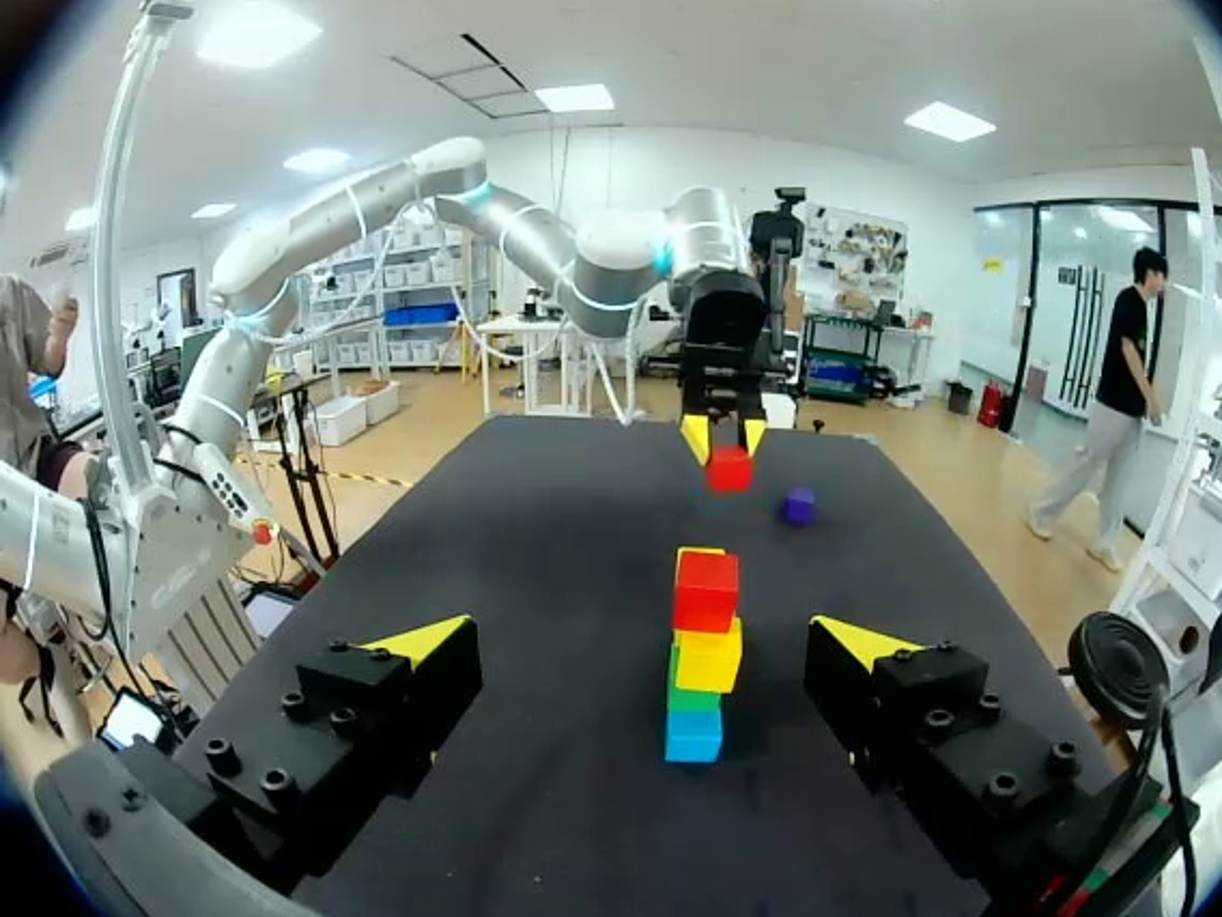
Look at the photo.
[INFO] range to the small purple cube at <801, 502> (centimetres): 48.3
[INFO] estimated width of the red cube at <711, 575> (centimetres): 3.0
